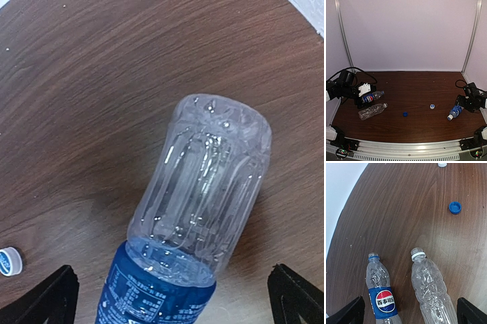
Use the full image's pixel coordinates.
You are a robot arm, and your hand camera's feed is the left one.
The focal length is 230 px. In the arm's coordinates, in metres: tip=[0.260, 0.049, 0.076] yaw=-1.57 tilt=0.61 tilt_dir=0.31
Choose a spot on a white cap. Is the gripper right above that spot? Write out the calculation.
White cap: at (9, 261)
Where the gripper would land: (179, 273)
Error right in the picture ≈ -0.180 m
Error up in the picture ≈ -0.029 m, ignoring height (the point only appears above the landing spot because of the viewpoint)
Picture right, in the arm's axes = (cos(yaw), sin(yaw)) = (cos(-1.57), sin(-1.57)) = (0.001, -1.000)
Picture up, in the arm's axes = (-sin(yaw), cos(yaw)) = (1.000, 0.001)
Move = error right * picture right + error up * picture up = -0.180 * (0.001, -1.000) + (-0.029) * (1.000, 0.001) = (-0.029, 0.180) m
New position = tip + move = (0.260, 0.049) + (-0.029, 0.180) = (0.231, 0.229) m
Distance to move = sqrt((-0.029)^2 + 0.180^2) = 0.182 m
Lined up (within 0.02 m)? 0.182 >= 0.02, so no
